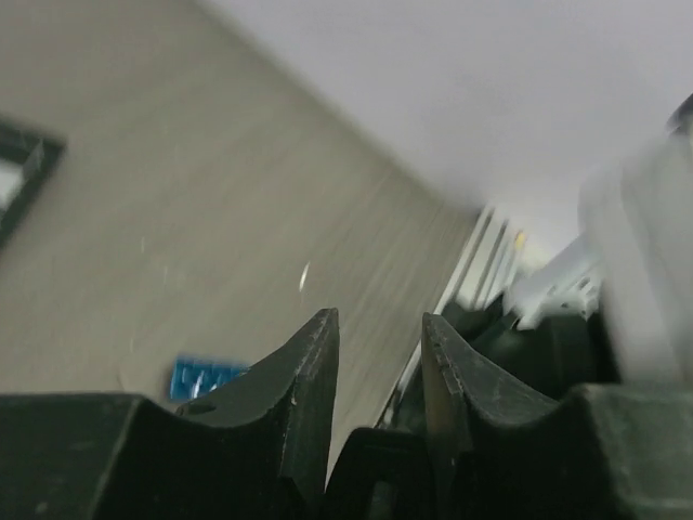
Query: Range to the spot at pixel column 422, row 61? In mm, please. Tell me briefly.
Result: Maybe 640 millimeters.
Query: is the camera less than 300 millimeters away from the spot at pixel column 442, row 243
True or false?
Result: false
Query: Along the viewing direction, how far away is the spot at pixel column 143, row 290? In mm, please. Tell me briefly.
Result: The camera is 420 millimeters from the spot at pixel column 143, row 290.
